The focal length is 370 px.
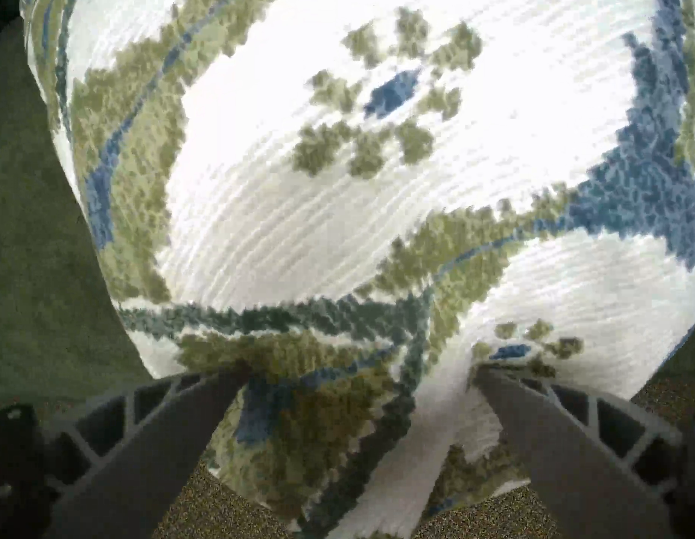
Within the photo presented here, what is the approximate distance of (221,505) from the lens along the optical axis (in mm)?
632

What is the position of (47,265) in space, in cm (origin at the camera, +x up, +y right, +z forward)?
(0.3, -23.4, 26.0)

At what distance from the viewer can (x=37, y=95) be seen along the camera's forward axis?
328 millimetres

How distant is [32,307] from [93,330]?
59 mm

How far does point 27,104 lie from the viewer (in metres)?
0.324

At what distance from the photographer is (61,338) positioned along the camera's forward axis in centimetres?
26.1

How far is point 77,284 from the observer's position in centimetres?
25.8

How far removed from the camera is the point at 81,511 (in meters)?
0.053

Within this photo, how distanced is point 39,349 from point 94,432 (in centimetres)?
28.0

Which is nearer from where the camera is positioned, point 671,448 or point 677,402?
point 671,448

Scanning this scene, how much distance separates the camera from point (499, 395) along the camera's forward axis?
105 mm

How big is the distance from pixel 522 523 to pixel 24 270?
2.708 ft

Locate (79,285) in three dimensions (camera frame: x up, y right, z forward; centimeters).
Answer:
(-1.2, -20.2, 25.8)

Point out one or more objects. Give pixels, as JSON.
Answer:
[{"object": "throw pillow", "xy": [350, 146]}]

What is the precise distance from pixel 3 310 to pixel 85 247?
0.319 feet

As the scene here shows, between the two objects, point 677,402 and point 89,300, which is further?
point 677,402

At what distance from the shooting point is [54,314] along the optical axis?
25.8 centimetres

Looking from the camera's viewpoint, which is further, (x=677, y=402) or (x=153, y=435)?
(x=677, y=402)
